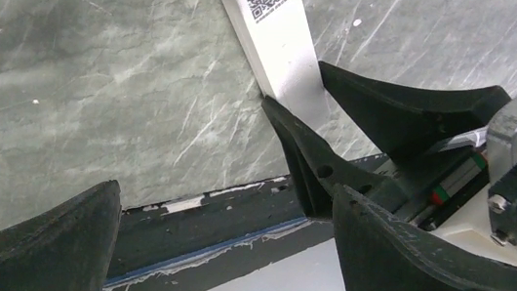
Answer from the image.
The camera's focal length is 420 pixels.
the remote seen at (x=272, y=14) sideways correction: right 2.1cm
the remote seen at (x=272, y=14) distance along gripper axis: 10.6cm
